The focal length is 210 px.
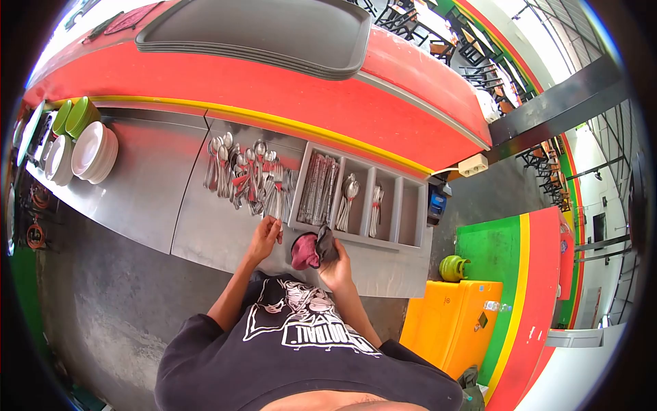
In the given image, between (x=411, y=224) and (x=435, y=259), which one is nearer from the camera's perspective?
(x=411, y=224)

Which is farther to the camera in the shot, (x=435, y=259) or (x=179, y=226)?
(x=435, y=259)

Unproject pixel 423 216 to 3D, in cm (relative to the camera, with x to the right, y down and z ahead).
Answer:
(36.8, 4.0, 73.7)

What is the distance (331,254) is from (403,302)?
4.957 feet

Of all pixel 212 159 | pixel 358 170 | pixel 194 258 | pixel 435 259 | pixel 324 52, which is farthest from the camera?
pixel 435 259

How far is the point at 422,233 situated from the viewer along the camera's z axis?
724 mm

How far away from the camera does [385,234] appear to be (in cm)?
75.7

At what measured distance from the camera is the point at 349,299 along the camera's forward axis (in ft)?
1.534

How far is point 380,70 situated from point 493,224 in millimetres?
1996

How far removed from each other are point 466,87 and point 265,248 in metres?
0.860

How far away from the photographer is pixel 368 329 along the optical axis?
1.434ft

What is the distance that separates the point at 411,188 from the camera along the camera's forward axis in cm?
77.5

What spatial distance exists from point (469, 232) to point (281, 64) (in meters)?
2.229

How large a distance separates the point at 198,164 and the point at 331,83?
51.1 centimetres

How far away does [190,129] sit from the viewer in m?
0.630

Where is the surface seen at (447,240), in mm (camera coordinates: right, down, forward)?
(1269, 356, 1909)

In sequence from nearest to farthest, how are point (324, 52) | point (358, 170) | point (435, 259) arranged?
1. point (324, 52)
2. point (358, 170)
3. point (435, 259)

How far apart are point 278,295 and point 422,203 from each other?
614mm

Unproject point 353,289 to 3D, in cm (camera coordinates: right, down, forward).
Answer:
(6.7, 20.3, 48.3)

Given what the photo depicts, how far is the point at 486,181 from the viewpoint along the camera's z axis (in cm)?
225.5

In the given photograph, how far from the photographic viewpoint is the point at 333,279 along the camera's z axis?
497mm

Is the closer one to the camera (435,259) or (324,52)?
(324,52)

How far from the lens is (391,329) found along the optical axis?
5.266 ft
